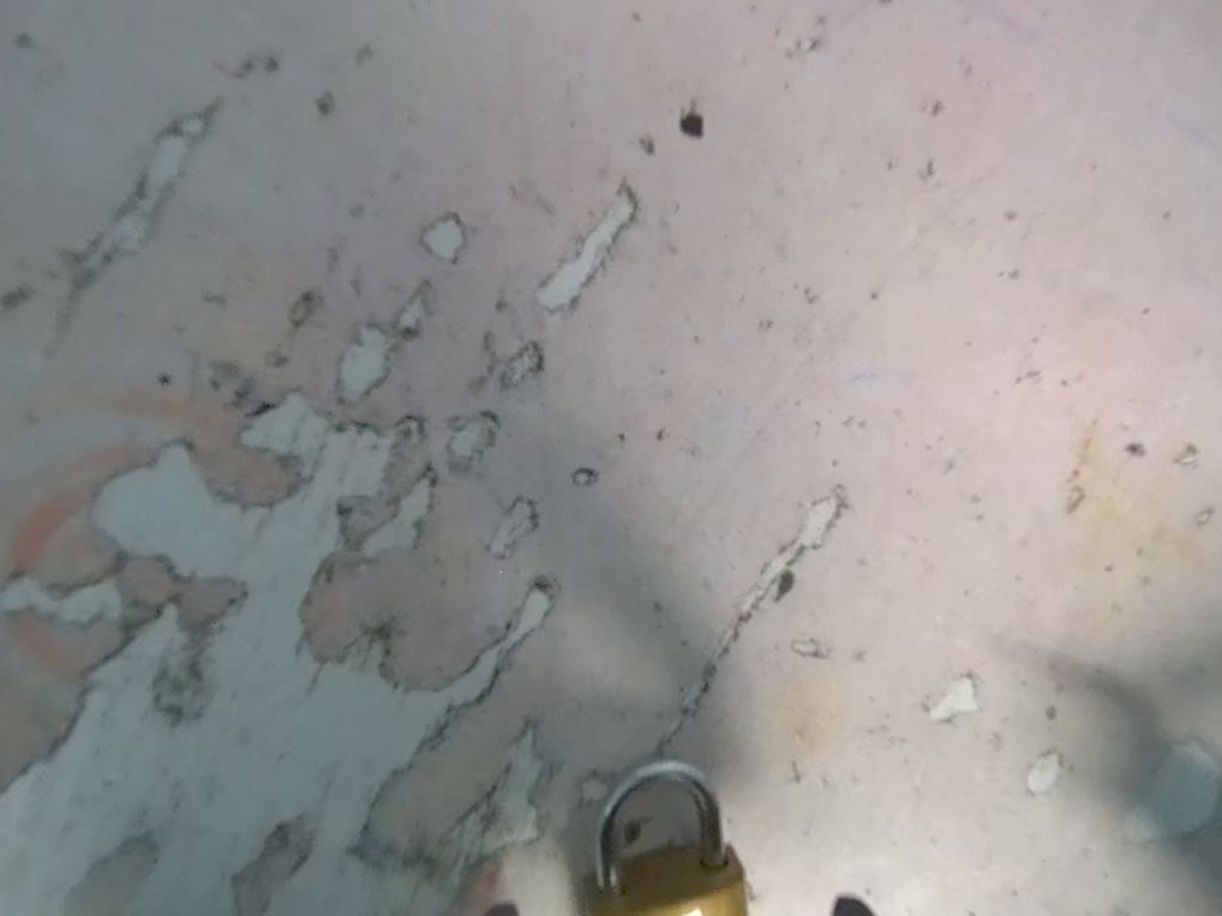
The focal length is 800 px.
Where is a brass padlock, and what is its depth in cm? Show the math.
Position in the image: (671, 899)
Edge pixels: (590, 907), (747, 900)
Apparent size = sqrt((747 - 590)^2 + (907 - 900)^2) = 157 px
Real size: about 2.0 cm
Distance = focal length * real size / apparent size = 800 * 2.0 / 157 = 10.2 cm
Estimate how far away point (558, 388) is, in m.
0.10
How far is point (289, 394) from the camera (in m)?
0.09
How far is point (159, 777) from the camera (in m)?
0.09
